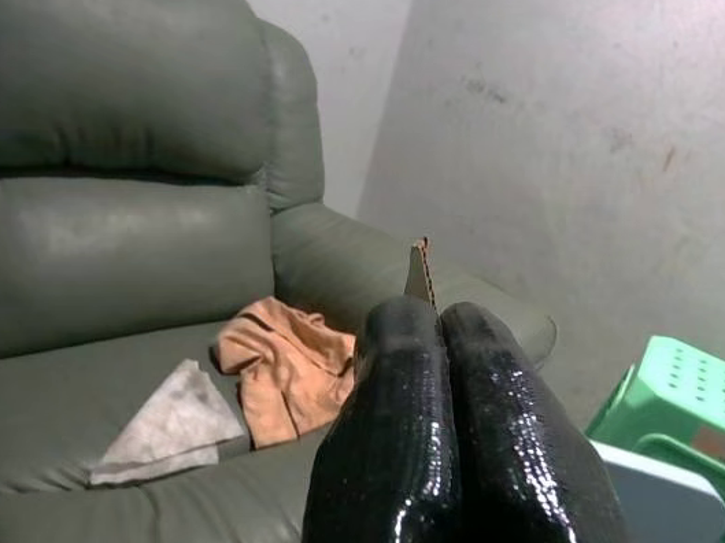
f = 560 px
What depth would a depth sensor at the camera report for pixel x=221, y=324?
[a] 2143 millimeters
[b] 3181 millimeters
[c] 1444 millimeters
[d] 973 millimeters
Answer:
[d]
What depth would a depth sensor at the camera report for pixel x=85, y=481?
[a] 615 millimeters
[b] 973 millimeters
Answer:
[a]
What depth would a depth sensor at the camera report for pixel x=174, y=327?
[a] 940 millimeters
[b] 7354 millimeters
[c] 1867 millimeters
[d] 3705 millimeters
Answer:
[a]
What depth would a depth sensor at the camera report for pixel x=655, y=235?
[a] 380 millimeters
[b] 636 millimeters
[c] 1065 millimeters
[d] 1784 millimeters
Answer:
[c]
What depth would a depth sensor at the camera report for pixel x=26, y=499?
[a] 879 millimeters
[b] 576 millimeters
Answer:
[b]
